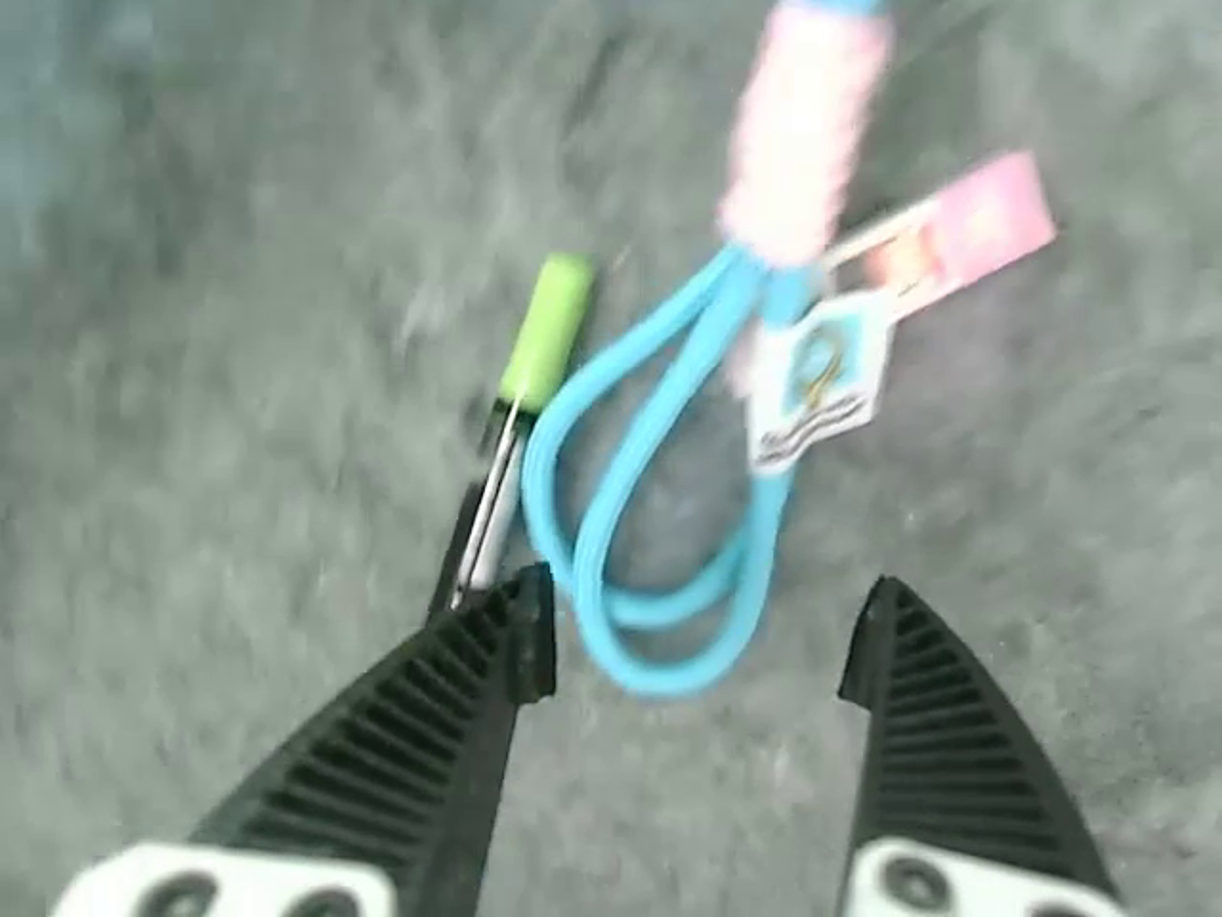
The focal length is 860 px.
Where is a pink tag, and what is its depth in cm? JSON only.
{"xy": [955, 228], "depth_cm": 15.2}
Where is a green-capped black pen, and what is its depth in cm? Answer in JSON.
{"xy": [539, 331], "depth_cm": 15.1}
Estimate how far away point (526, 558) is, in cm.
17.0
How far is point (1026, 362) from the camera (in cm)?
16.4
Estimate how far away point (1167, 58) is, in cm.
15.4
